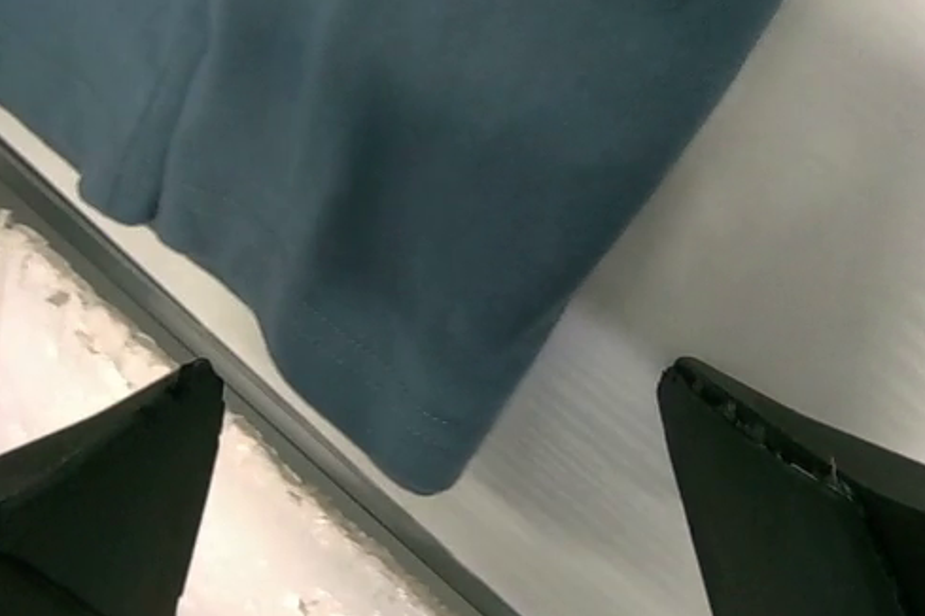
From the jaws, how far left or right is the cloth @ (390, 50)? left: 9 mm
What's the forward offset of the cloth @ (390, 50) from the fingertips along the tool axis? approximately 59 mm
